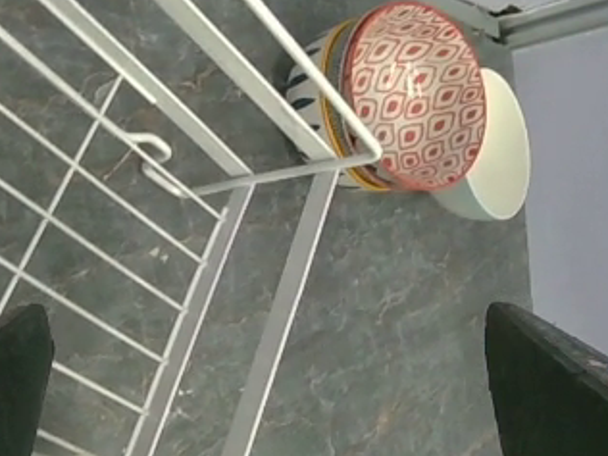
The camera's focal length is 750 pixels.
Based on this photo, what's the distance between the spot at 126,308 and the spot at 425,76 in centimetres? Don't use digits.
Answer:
twenty-six centimetres
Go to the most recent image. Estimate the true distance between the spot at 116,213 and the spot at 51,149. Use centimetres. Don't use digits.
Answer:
five centimetres
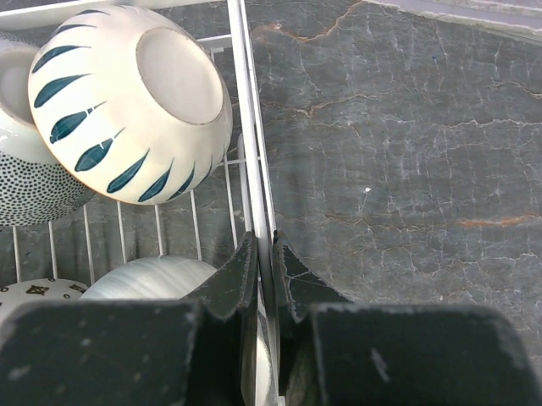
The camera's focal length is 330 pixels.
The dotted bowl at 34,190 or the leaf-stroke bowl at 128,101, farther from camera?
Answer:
the dotted bowl
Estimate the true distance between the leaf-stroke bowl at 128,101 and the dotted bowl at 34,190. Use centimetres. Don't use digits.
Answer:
eight centimetres
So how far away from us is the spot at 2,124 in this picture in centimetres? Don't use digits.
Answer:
thirteen centimetres
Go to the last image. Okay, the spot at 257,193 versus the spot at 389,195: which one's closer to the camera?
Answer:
the spot at 257,193
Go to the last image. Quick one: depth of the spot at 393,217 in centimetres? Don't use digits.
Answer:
twenty-seven centimetres
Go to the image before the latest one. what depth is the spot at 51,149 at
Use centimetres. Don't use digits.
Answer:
thirty-six centimetres
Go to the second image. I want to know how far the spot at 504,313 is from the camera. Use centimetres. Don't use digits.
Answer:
twenty-seven centimetres
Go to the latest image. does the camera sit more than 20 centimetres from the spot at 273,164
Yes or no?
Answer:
yes
